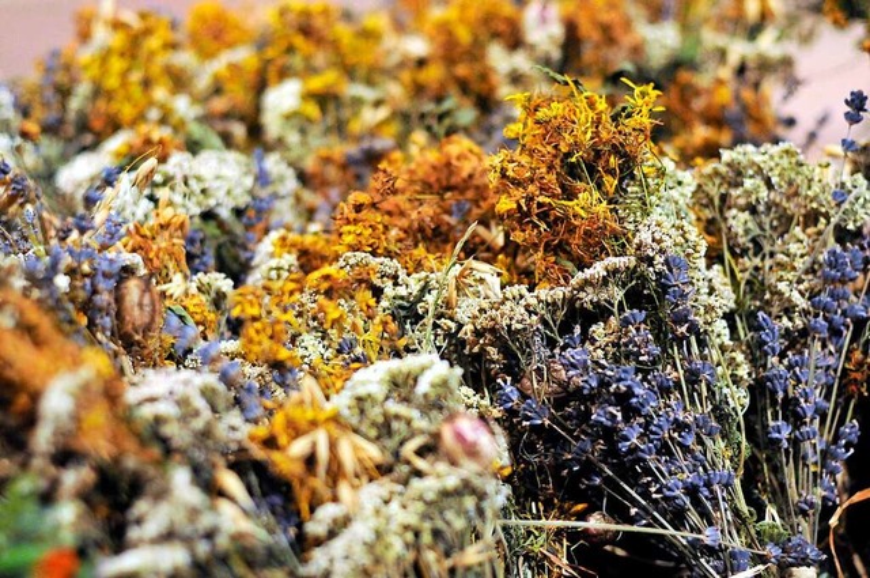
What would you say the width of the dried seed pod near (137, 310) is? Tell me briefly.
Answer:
Looks like 0.013 metres.
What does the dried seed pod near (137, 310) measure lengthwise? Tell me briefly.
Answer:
around 0.019 metres
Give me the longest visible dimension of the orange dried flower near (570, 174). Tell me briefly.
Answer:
It's about 0.065 metres long.
